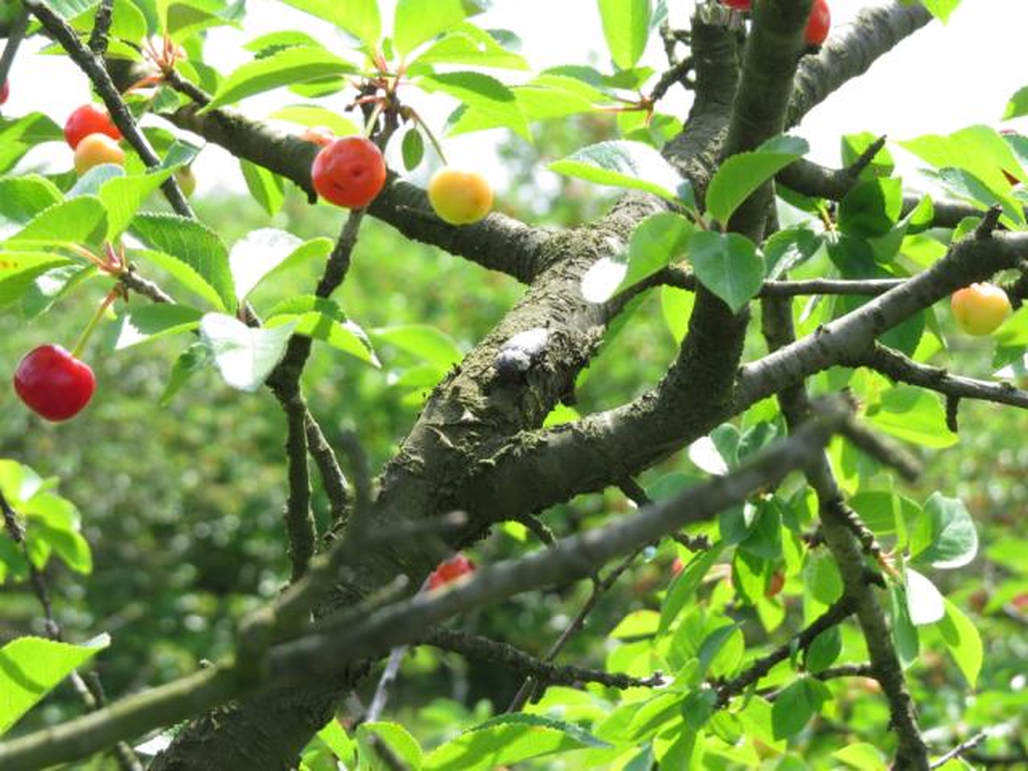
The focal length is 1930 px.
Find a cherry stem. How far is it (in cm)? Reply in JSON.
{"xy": [93, 323], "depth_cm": 53.7}
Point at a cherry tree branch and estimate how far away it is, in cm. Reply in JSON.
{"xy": [530, 662], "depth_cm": 56.6}
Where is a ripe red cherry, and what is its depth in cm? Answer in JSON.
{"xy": [53, 383], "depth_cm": 55.9}
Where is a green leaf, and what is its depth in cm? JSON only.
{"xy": [278, 73], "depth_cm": 52.3}
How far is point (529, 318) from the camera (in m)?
0.550
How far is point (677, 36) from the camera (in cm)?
69.5
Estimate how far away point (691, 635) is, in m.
0.647
